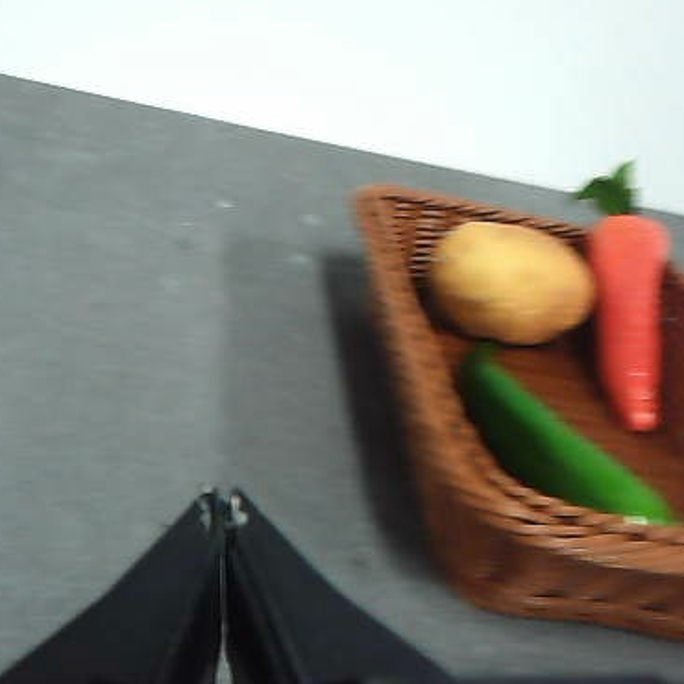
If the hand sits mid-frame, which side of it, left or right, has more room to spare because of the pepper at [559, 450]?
Left.

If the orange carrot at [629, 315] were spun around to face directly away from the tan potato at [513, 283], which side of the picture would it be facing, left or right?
Right.

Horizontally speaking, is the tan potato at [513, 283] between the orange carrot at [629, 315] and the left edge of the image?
Yes.

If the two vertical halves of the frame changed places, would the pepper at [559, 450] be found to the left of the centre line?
Yes.

